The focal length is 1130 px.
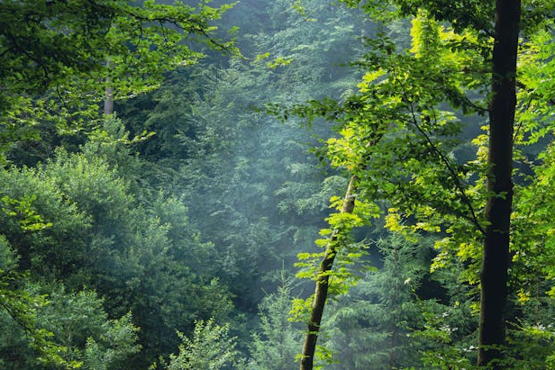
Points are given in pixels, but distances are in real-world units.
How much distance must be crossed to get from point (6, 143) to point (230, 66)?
4951cm

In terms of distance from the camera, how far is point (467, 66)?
8.51 meters

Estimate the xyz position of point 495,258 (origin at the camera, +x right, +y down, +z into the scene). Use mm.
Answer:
(1579, 534, 8145)

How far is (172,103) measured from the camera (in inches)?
2073

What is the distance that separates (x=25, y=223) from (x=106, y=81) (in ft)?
9.64

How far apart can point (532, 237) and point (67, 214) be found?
75.8ft

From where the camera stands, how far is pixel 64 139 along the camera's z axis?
45455 millimetres

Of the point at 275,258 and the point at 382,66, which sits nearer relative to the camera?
the point at 382,66

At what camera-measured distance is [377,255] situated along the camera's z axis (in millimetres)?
49965

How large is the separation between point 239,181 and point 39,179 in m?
16.6

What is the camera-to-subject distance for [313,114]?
8.37 m

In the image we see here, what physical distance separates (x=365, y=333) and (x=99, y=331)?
12.5m

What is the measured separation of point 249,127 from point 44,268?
22107 mm

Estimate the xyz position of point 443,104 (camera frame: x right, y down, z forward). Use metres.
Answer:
(7.62, -3.68, 51.63)

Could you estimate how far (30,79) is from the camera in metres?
7.47

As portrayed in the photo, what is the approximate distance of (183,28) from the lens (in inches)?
323

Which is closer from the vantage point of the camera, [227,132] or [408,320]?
[408,320]

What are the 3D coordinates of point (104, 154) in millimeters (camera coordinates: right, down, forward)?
(-6442, -1138, 41836)

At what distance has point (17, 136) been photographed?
372 inches

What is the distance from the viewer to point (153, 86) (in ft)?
31.8

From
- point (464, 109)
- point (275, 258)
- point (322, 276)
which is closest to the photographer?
point (464, 109)

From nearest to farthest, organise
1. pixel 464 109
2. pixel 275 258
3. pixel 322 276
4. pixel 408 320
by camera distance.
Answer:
pixel 464 109, pixel 322 276, pixel 408 320, pixel 275 258
